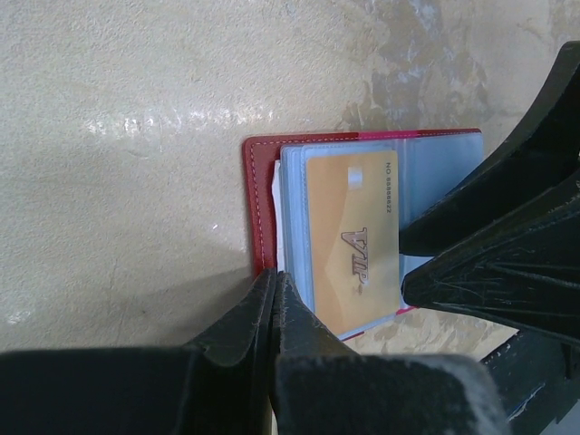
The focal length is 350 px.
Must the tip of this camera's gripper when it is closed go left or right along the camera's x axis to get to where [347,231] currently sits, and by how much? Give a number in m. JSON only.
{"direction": "right", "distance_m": 0.032}

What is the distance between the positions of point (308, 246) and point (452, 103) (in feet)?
0.434

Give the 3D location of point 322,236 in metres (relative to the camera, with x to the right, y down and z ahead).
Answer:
(0.012, 0.007, 0.156)

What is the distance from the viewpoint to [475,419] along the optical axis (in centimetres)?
2.9

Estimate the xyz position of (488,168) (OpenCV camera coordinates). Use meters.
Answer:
(0.091, -0.025, 0.165)

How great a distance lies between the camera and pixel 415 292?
5.77 inches

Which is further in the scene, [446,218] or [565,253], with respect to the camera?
[446,218]

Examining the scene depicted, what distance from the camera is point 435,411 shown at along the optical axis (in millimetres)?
29

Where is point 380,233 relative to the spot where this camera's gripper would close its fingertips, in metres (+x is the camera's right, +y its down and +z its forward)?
(0.050, -0.018, 0.026)

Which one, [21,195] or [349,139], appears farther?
[349,139]

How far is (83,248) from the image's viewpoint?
118 mm

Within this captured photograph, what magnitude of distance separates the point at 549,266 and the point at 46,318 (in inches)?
6.93

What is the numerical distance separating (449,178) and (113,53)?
17.3 cm

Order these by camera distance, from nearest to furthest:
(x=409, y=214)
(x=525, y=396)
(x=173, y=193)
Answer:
(x=173, y=193), (x=409, y=214), (x=525, y=396)

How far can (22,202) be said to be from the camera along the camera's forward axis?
0.354 feet

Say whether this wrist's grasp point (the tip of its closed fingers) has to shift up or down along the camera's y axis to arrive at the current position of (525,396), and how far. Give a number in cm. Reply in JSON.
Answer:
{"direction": "down", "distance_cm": 12.8}

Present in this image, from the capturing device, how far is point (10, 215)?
0.350ft

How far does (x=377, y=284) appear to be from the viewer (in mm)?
178

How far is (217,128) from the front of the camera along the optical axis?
13.7 centimetres

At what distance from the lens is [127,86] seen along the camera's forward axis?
0.390 feet

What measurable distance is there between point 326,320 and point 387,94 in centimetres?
11.7

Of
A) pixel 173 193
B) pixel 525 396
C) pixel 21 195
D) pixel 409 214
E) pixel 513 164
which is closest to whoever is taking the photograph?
pixel 21 195

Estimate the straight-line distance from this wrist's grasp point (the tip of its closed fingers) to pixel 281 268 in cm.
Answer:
0.6

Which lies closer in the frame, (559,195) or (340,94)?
(559,195)

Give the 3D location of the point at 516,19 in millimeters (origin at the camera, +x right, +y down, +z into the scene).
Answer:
(147, -134, 233)

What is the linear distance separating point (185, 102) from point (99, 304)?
0.078 metres

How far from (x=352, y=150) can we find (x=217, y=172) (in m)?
0.061
